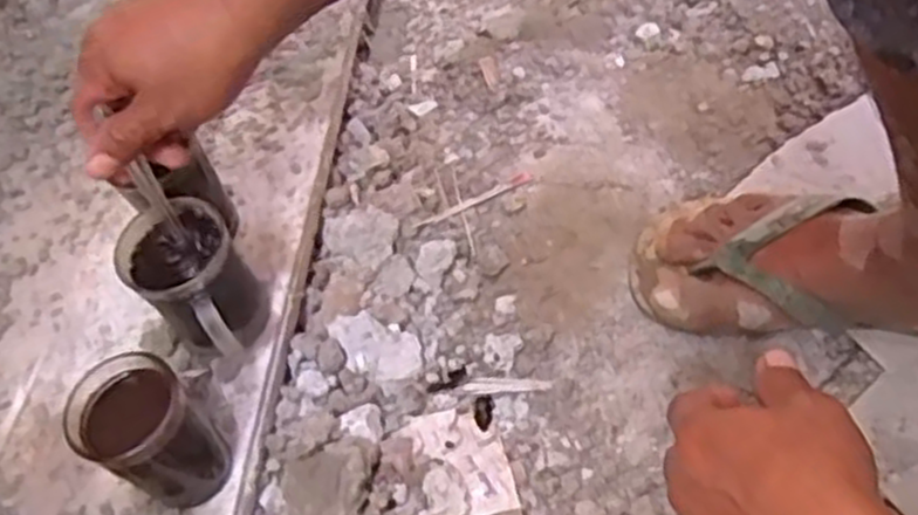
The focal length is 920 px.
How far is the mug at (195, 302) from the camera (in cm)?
59.7
